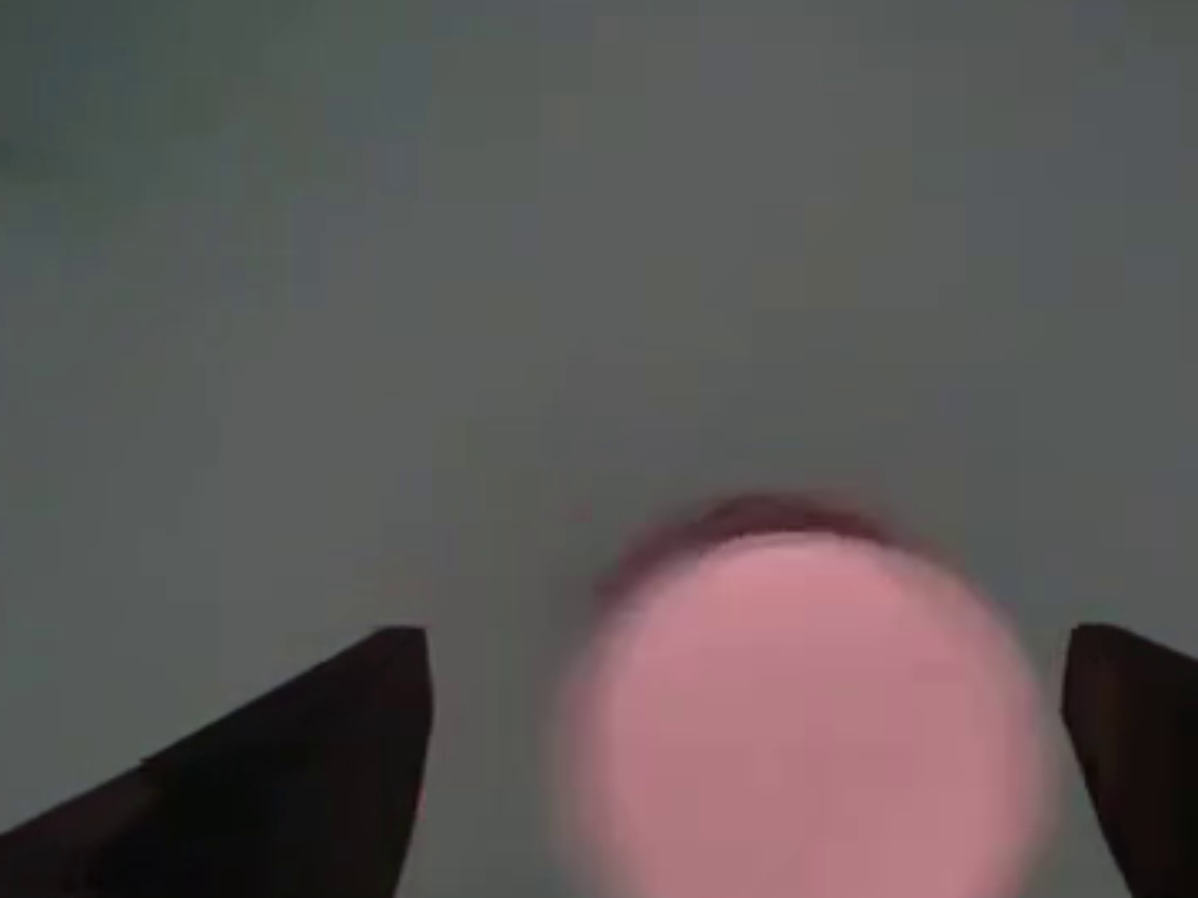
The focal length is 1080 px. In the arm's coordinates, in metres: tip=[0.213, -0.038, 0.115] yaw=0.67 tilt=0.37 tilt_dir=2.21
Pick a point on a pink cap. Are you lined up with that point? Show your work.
Pink cap: at (810, 756)
Spot straight below the gripper: (733, 649)
Error right in the image ~ 0.010 m
Error up in the image ~ -0.013 m
Image right, in the arm's axes = (cos(yaw), sin(yaw)) = (cos(0.67), sin(0.67)) = (0.784, 0.621)
Image up, in the arm's axes = (-sin(yaw), cos(yaw)) = (-0.621, 0.784)
Move = error right * image right + error up * image up = 0.010 * (0.784, 0.621) + (-0.013) * (-0.621, 0.784) = (0.016, -0.004) m
Goal = tip + move = (0.213, -0.038) + (0.016, -0.004) = (0.229, -0.042) m
Distance to move = sqrt(0.016**2 + (-0.004)**2) = 0.016 m
Lined up (within 0.02 m)? 0.016 < 0.02, so yes
